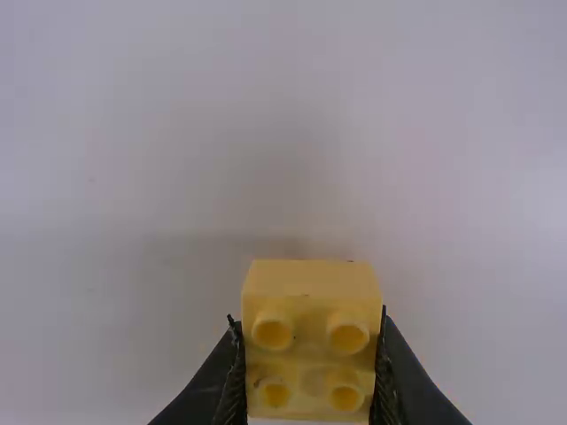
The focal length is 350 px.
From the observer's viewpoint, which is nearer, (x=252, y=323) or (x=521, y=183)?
(x=252, y=323)

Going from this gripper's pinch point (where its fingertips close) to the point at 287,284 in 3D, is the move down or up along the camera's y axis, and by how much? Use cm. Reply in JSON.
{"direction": "up", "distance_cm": 1.7}

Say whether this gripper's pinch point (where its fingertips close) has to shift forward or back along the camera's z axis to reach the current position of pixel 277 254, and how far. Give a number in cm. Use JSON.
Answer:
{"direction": "forward", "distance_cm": 1.8}

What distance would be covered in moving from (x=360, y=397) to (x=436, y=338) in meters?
0.05

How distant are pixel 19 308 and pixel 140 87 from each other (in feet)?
0.28

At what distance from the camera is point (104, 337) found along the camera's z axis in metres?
0.12

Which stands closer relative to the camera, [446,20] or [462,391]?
[446,20]

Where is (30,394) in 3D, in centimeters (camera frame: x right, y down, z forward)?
(-9.1, 6.3, 12.0)

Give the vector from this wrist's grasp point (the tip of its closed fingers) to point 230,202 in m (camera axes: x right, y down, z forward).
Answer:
(-0.020, -0.039, 0.015)

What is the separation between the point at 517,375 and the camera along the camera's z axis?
124 millimetres

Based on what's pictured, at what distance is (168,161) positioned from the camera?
4.21 inches

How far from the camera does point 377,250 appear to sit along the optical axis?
0.374ft

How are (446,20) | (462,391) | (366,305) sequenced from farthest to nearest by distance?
(462,391)
(446,20)
(366,305)

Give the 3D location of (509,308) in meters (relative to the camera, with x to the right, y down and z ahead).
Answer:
(0.076, 0.032, 0.119)

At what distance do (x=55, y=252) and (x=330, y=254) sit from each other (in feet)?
0.29

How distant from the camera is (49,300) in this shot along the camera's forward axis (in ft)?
0.38

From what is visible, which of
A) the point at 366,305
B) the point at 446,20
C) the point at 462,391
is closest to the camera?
the point at 366,305

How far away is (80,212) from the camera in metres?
0.11

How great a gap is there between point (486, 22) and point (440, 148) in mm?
38

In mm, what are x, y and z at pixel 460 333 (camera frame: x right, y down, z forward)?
(59, 41, 120)

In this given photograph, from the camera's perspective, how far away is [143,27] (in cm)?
10.0

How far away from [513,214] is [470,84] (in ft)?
0.15

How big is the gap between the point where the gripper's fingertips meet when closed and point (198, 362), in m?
0.04

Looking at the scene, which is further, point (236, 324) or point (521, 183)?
point (521, 183)

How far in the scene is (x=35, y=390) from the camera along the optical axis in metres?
0.12

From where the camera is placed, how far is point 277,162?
10.8 cm

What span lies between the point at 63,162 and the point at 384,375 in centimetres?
10.9
